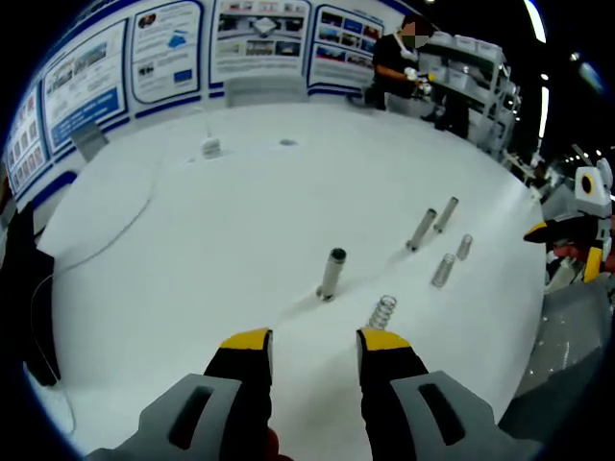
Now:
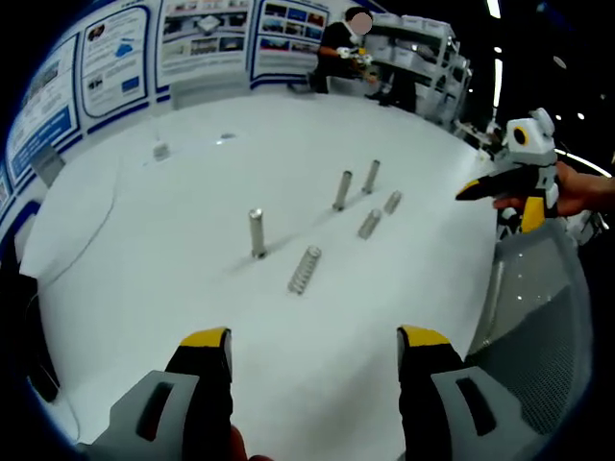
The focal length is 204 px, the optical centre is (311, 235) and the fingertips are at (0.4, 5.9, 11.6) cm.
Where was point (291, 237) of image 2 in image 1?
[362, 279]
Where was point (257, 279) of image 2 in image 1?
[321, 327]
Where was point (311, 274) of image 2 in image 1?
[383, 327]
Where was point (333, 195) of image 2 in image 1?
[407, 233]
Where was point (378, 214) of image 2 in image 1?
[451, 260]
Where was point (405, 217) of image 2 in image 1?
[475, 264]
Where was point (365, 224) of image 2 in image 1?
[439, 270]
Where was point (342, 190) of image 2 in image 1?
[421, 230]
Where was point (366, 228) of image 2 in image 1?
[440, 275]
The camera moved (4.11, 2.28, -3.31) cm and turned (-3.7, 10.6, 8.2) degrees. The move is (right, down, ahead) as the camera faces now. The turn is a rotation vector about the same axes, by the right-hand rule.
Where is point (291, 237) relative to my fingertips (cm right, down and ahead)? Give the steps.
Match in image 1: (362, 279)
Lens distortion: small
Without the rotation = (362, 279) rotated by (3.7, -10.6, -8.2) degrees = (328, 260)
Disparity in x = 328 − 291 = 37 px
Pixels from centre = 328 − 311 = 17 px
Depth = (focal length × move right − pixels from centre × move ahead) / disparity = (204 × 4.11 − 17 × (-3.31)) / 37 = (838.44 − (-56.27)) / 37 = 894.71 / 37 = 24.2 cm
Right of the camera = (x − centre x) × depth / focal length = (291 − 311) × 24.2 / 204 = -2.4 cm
Down from the camera = (y − centre y) × depth / focal length = (237 − 235) × 24.2 / 204 = 0.2 cm
Offset = (right, down, depth) − fingertips = (-2.4, 0.2, 24.2) − (0.4, 5.9, 11.6) = (-2.8, -5.7, 12.6) cm
Would the fingertips close on that exact spot? no
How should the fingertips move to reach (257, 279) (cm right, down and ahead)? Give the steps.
Match in image 1: (321, 327)
Lens distortion: too large to triangulate
Estimated depth ≈ 19.0 cm
Right of the camera ≈ -5.3 cm
Down from the camera ≈ 4.3 cm
Offset = (right, down, depth) − fingertips = (-5.3, 4.3, 19.0) − (0.4, 5.9, 11.6) = (-5.7, -1.6, 7.4) cm
Would the fingertips close on that exact spot? no
